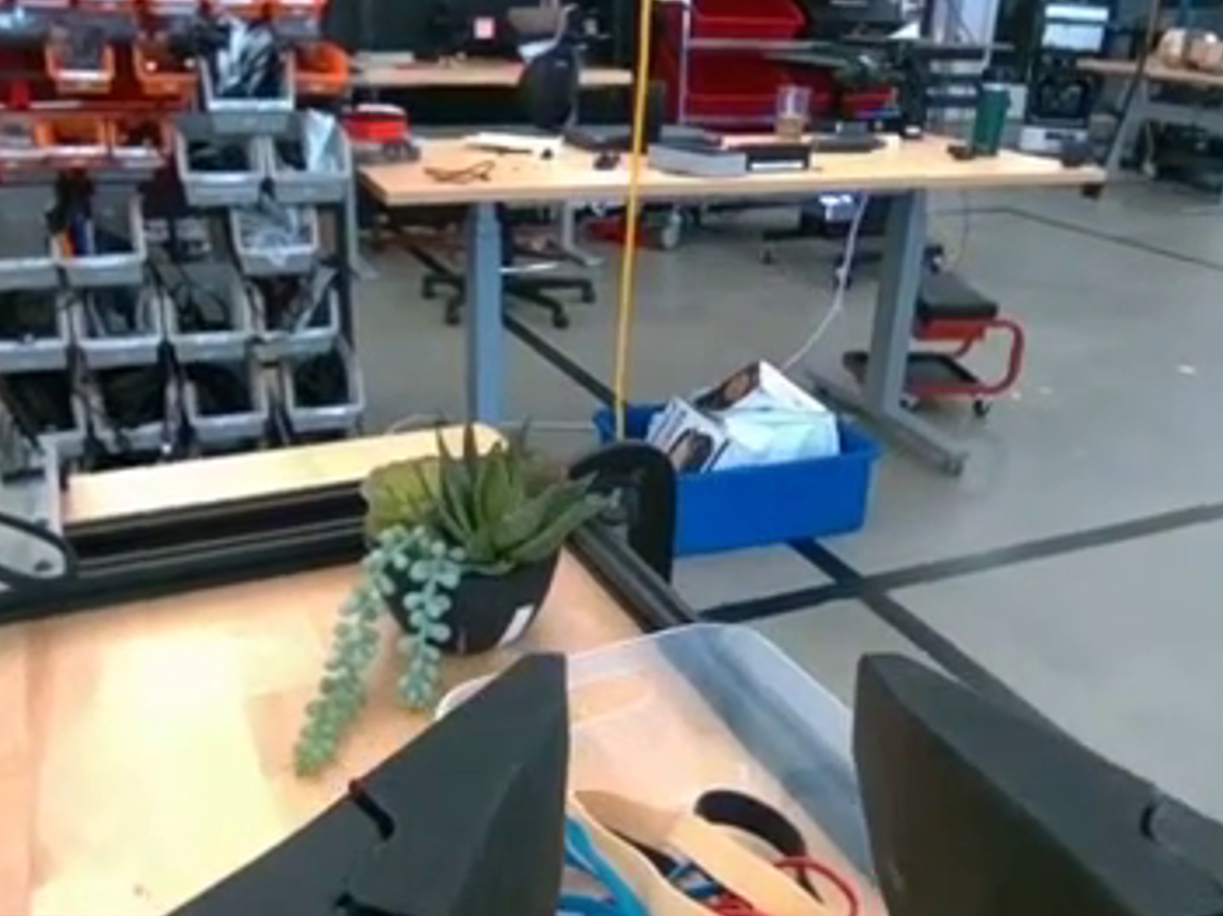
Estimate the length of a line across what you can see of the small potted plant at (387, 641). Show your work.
True size ≈ 17.9 cm
Opposite edges: (302, 772), (520, 440)
Size in pixels = √((520 - 302)² + (772 - 440)²) = 397 px
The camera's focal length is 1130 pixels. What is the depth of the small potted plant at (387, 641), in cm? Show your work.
Distance from the camera = focal length · true size / size in pixels = 1130 · 17.9 / 397 = 50.9 cm
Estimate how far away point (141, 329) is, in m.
2.134
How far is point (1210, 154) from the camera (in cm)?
598.8
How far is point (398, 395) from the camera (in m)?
3.079
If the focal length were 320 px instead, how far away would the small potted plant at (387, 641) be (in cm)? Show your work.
Distance from the camera = focal length · true size / size in pixels = 320 · 17.9 / 397 = 14.4 cm
